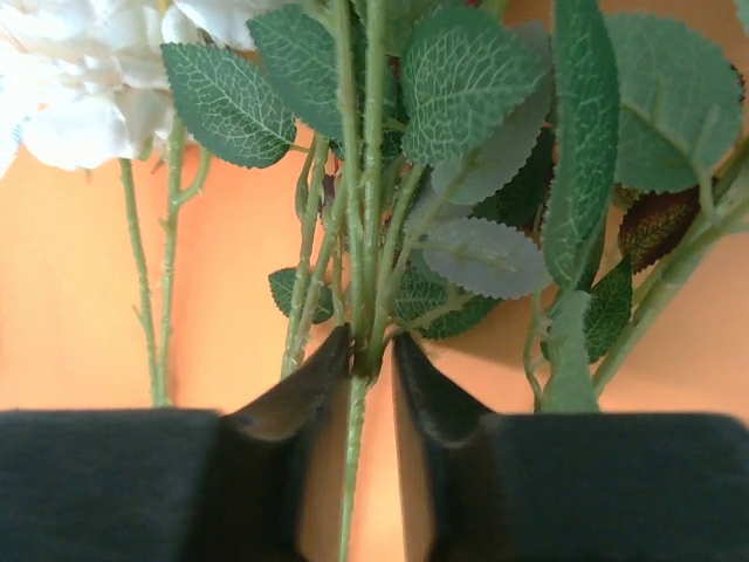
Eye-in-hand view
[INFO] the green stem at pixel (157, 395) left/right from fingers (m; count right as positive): -0.100
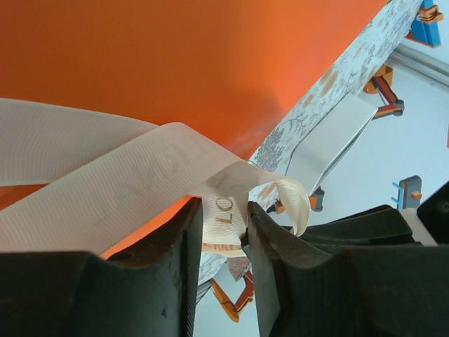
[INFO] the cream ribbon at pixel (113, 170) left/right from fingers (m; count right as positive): -0.039
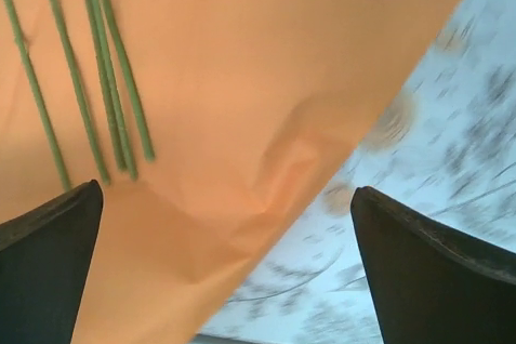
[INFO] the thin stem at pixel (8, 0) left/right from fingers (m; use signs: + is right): -0.185
